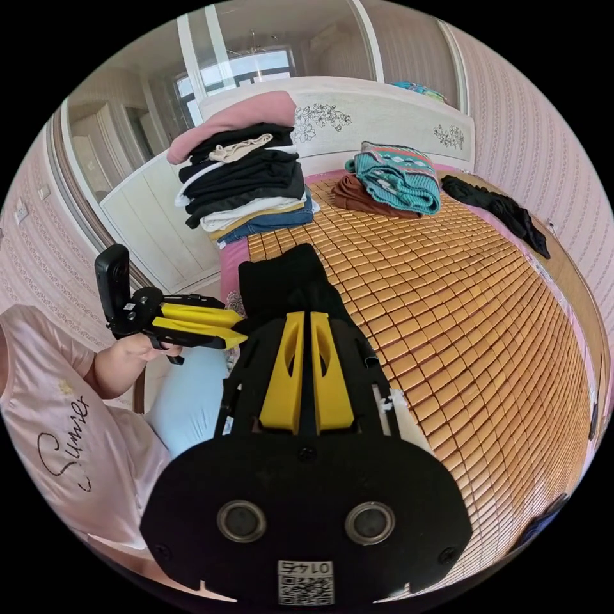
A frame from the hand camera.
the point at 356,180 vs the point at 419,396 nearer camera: the point at 419,396
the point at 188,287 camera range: 127cm
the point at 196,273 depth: 121cm
